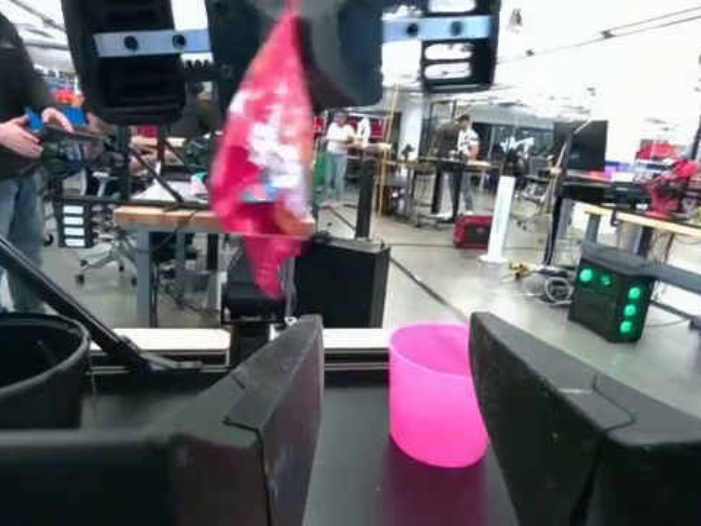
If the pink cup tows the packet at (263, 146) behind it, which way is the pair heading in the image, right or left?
Right.
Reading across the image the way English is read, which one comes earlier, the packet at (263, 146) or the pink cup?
The packet.
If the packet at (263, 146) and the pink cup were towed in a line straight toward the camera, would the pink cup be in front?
No.
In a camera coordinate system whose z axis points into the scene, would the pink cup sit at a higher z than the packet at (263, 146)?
Yes.
